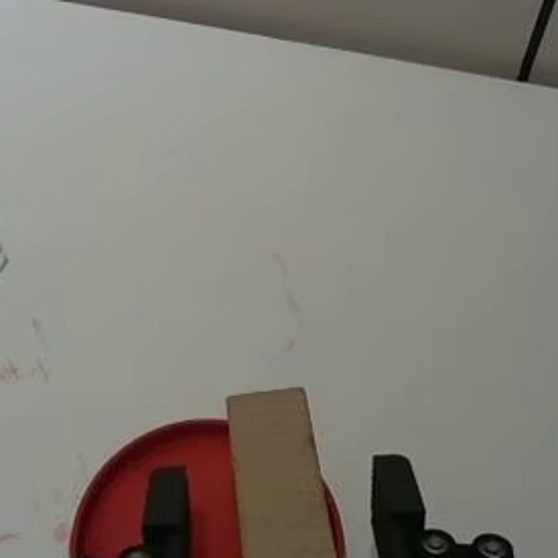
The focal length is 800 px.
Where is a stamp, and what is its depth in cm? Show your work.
Location: (283, 498)
Endpoints: (238, 522), (330, 510)
Size in the image = sqrt((330 - 238)**2 + (522 - 510)**2) = 93 px
Real size ~ 1.9 cm
Depth = focal length * real size / size in the image = 800 * 1.9 / 93 = 16.3 cm
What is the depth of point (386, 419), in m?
0.220
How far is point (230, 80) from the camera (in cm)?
31.2
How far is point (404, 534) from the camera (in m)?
0.156
